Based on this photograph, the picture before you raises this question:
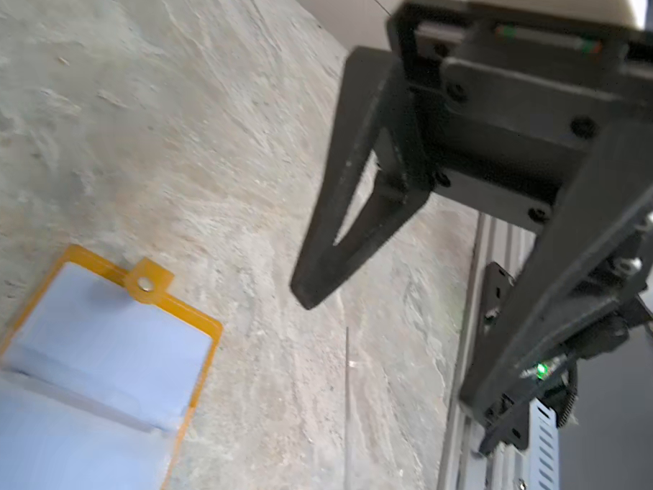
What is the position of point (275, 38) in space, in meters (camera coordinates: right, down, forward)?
(-0.057, -0.216, 0.548)

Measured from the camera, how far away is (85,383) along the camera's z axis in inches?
10.23

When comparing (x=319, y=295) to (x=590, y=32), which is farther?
(x=319, y=295)

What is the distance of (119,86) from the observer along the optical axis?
1.266 feet

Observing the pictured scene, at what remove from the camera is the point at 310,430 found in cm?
33.2

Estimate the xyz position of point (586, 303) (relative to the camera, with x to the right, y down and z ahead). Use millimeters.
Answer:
(80, 17, 144)

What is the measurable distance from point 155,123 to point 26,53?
0.306 feet

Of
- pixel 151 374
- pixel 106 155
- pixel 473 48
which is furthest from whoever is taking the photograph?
pixel 106 155

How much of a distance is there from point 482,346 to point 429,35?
0.314 feet

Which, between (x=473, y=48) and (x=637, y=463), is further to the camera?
(x=637, y=463)

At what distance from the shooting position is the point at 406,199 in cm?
18.5

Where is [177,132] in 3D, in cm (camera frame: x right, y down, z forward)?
(-12.0, -8.4, 39.6)

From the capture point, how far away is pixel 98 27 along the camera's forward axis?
40.4 centimetres

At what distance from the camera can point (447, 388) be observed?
1.406ft

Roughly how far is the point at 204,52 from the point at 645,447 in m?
0.651

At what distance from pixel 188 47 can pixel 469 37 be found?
0.374m

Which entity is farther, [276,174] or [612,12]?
[276,174]

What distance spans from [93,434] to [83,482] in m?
0.021

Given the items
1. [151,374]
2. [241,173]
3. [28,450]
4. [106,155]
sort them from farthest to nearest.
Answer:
[241,173], [106,155], [151,374], [28,450]

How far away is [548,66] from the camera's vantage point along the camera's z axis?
0.130 metres

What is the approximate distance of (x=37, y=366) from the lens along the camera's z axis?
0.253m

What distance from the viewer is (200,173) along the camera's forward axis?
0.388m

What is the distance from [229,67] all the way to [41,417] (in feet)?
1.105
